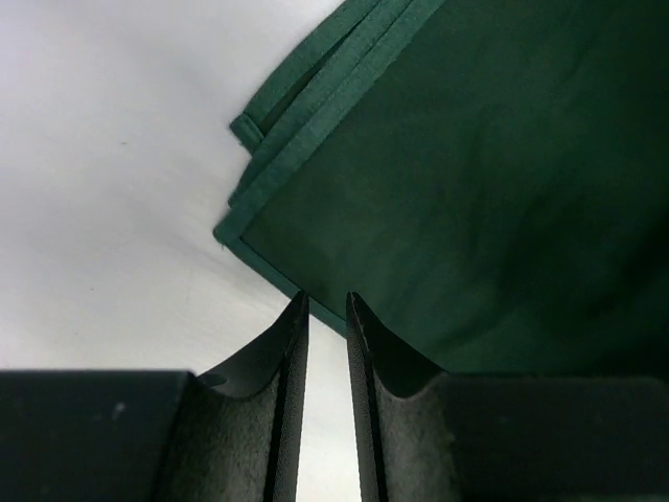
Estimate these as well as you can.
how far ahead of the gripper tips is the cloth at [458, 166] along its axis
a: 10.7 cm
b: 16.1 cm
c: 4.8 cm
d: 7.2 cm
c: 4.8 cm

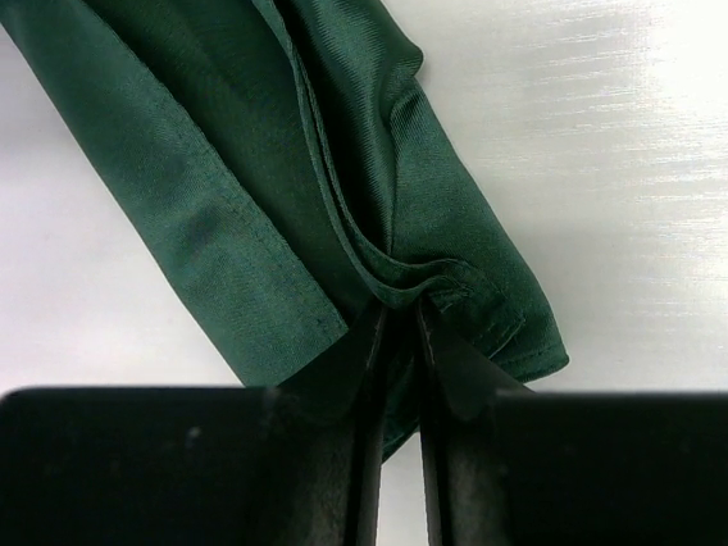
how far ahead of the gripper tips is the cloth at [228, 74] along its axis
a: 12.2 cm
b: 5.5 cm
b: 5.5 cm

